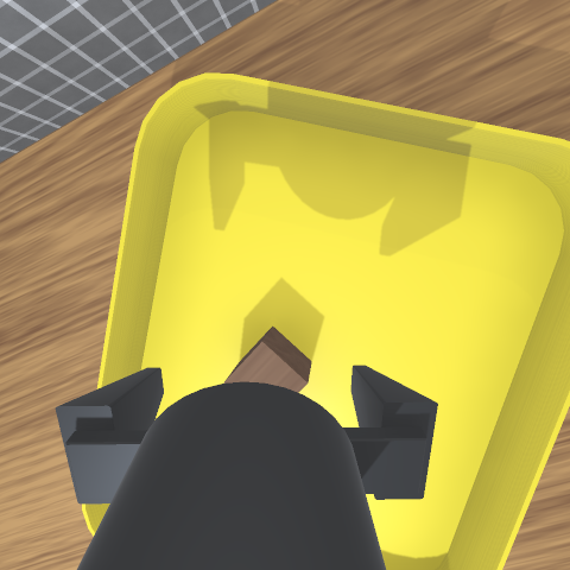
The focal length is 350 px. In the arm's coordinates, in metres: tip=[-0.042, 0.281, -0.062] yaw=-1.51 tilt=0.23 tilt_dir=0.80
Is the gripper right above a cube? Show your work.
Cube: pixel (273, 363)
Going straight down, the gripper lands at: (270, 353)
Gap right in the picture ≈ 0.002 m
Gap up in the picture ≈ -0.006 m
Picture right, in the arm's axes = (cos(yaw), sin(yaw)) = (cos(-1.51), sin(-1.51)) = (0.061, -0.998)
Picture up, in the arm's axes = (-sin(yaw), cos(yaw)) = (0.998, 0.061)
Move = gap right × picture right + gap up × picture up = 0.002 × (0.061, -0.998) + (-0.006) × (0.998, 0.061) = (-0.006, -0.002) m
New position = tip + move = (-0.042, 0.281) + (-0.006, -0.002) = (-0.048, 0.279) m
Distance to move = √((-0.006)² + (-0.002)²) = 0.006 m
Lined up (within 0.02 m)? 0.006 < 0.02, so yes
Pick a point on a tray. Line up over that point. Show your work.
Tray: pixel (375, 279)
Going straight down, the gripper lands at: (270, 353)
Gap right in the picture ≈ 0.059 m
Gap up in the picture ≈ 0.037 m
Picture right, in the arm's axes = (cos(yaw), sin(yaw)) = (cos(-1.51), sin(-1.51)) = (0.061, -0.998)
Picture up, in the arm's axes = (-sin(yaw), cos(yaw)) = (0.998, 0.061)
Move = gap right × picture right + gap up × picture up = 0.059 × (0.061, -0.998) + 0.037 × (0.998, 0.061) = (0.041, -0.057) m
New position = tip + move = (-0.042, 0.281) + (0.041, -0.057) = (-0.001, 0.224) m
Distance to move = √(0.041² + (-0.057)²) = 0.070 m
Already lined up (within 0.02 m)? 0.070 ≥ 0.02, so no
